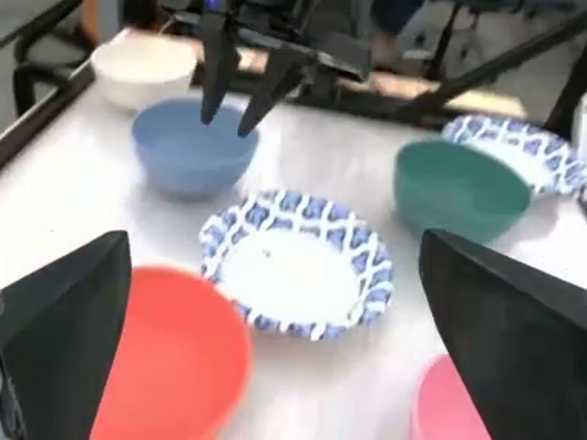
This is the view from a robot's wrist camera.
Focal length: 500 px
how much the gripper must go left-right, up-down and front-back for touching the patterned bowl at (295,256)?
=> To bring the fingertips to the patterned bowl at (295,256), the gripper must move 58 millimetres right, 213 millimetres down and 370 millimetres forward.
Would a move to the left bring the gripper in line with the pink bowl at (445,414)? Return a boolean.
=> False
Along the gripper's axis, how far is the pink bowl at (445,414) ahead of the jaws?
=> The fingertips would draw even with the pink bowl at (445,414) after a forward move of 188 millimetres.
Seen from my wrist camera, is the pink bowl at (445,414) above or below my line, and how far?
=> In the gripper frame, the pink bowl at (445,414)'s up/down displacement from the approach line is 243 millimetres down.
What's the distance from the claw tips to the orange bowl at (180,373)?
=> The gap between the jaw tips and the orange bowl at (180,373) is about 325 millimetres.
If the hand keeps moving straight where it points, how far until the fingertips are level with the blue bowl at (175,164)?
=> The forward offset of the blue bowl at (175,164) from the gripper's fingertips along the gripper's pointing direction is 403 millimetres.
I need to center on the blue bowl at (175,164). Shift left or right?
=> Relative to the end effector, the blue bowl at (175,164) falls on the left.
